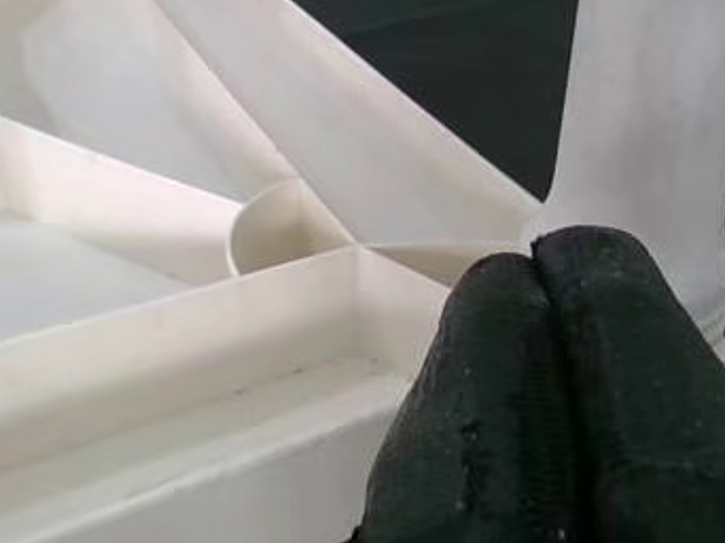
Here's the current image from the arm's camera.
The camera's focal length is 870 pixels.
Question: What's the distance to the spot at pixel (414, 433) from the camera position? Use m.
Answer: The depth is 0.069 m.

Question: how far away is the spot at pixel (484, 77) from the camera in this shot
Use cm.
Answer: Estimated at 35.9 cm.

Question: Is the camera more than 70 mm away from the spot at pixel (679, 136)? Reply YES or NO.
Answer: YES

